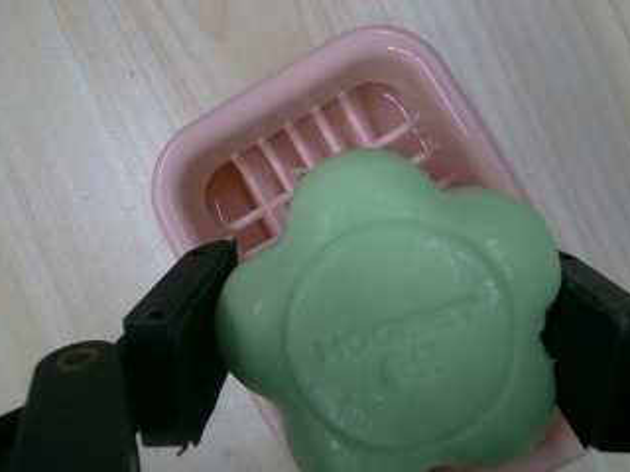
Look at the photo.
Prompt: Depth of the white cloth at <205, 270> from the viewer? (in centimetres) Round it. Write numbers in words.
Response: Not found.

Prompt: Find a pink soap dish and give the pixel.
Response: <310, 109>

